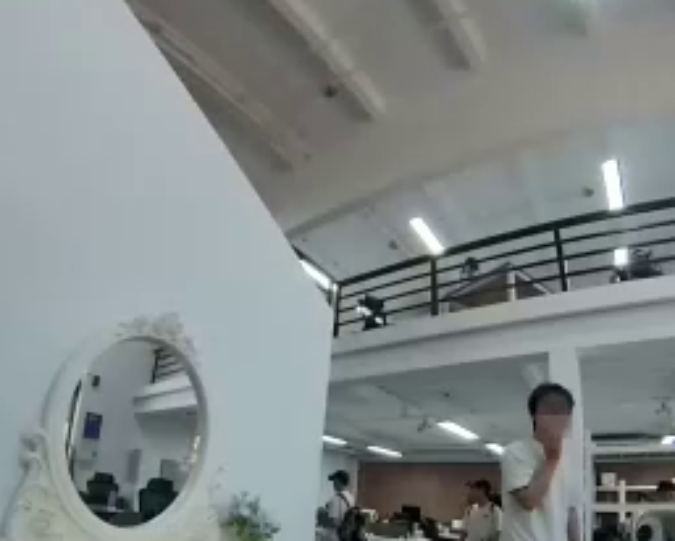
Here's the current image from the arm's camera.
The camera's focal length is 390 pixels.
Guess how far point (169, 292) is from the lens. Round it. Write numbers in words.
four feet
Say the depth of point (474, 382). Round it. Write numbers in words.
twelve feet
what depth is point (555, 214) at
Round it. Write numbers in words.
sixteen feet
what depth is point (671, 529) at
Round it. Write numbers in words.
six feet
